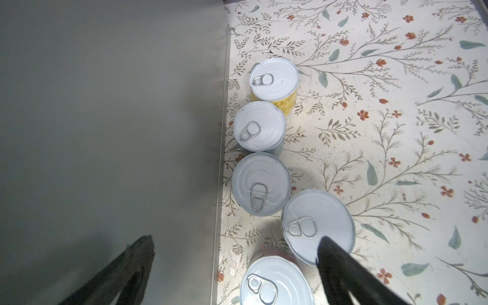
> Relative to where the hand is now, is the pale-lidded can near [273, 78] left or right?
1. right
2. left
1.
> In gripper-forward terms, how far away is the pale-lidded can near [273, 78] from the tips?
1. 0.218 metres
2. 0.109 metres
1.
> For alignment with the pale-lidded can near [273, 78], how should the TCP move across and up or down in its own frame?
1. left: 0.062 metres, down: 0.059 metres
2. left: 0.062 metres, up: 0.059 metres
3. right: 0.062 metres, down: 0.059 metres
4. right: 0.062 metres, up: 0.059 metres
4.
